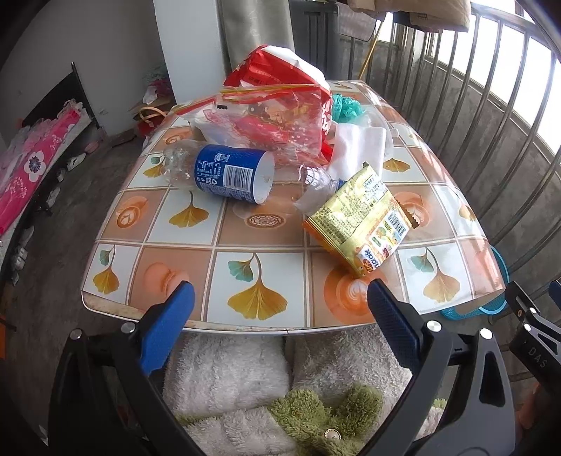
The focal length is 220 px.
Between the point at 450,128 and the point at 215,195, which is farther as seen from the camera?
the point at 450,128

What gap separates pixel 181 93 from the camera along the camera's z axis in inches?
35.79

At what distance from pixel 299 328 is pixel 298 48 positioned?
1130mm

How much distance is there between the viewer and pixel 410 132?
1.276 ft

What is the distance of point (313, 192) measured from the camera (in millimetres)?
232

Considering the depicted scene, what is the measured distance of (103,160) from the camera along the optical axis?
1.404 m

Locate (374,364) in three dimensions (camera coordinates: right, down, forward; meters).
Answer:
(0.114, 0.171, 0.203)

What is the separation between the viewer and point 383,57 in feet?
4.042

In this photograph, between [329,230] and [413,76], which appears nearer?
[329,230]

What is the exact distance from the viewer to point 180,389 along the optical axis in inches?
7.34

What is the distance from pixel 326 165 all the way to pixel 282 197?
0.228 feet

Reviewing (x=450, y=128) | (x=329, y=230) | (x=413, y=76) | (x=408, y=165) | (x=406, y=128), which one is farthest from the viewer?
(x=413, y=76)

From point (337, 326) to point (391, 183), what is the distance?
0.225 metres

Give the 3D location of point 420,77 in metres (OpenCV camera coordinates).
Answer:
(0.956, -1.003, 0.975)

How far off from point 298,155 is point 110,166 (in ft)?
5.989

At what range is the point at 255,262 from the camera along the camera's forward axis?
22.2 centimetres

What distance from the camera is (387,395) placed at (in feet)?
0.550

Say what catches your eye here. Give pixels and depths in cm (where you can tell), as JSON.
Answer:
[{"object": "teal wad", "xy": [346, 106], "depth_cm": 29.4}, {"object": "blue label", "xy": [224, 172], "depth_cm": 22.9}, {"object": "yellow snack packet", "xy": [361, 220], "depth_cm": 20.1}, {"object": "red bag", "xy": [280, 77], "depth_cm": 22.6}, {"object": "low table", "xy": [259, 245], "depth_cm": 23.4}, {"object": "clear zip bag", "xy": [266, 119]}]
